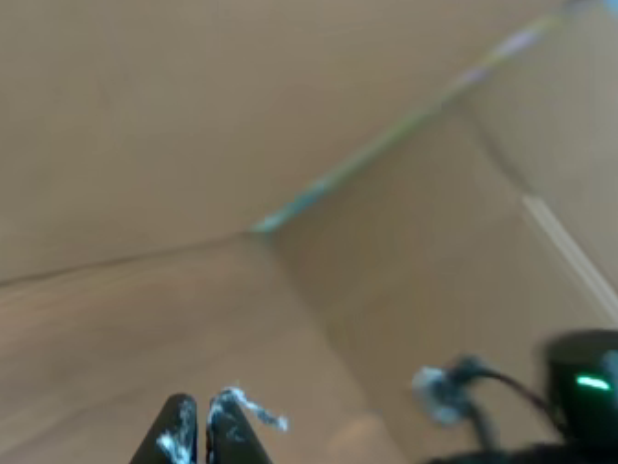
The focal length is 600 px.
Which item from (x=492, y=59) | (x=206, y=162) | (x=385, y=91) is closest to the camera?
(x=206, y=162)

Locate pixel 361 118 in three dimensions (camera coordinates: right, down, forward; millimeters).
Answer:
(73, -166, 892)

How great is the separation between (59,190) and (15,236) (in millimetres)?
72

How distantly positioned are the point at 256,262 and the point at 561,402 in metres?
0.739

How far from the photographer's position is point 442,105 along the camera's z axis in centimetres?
107.0

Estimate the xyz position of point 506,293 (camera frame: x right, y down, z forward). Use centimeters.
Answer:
(32.2, 10.2, 106.7)

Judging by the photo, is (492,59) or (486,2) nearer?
(486,2)

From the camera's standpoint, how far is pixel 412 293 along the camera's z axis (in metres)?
1.118

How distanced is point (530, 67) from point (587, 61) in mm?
79

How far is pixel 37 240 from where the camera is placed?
0.567 meters

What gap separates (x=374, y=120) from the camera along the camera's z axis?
0.942 m

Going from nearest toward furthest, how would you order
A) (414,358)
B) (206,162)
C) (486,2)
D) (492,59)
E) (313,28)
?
(313,28) → (206,162) → (486,2) → (492,59) → (414,358)

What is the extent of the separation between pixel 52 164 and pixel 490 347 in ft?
2.764

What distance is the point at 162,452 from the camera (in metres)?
0.070

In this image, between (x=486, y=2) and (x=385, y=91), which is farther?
(x=385, y=91)

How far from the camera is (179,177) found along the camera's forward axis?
663 millimetres

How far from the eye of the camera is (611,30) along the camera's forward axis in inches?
38.57

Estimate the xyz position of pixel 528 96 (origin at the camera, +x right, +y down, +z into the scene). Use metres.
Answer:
(0.349, -0.220, 1.027)

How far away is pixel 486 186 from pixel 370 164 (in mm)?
198

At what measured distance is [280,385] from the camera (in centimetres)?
94.6

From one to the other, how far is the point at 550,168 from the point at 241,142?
1.870 ft

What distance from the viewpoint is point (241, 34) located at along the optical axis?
1.554 ft
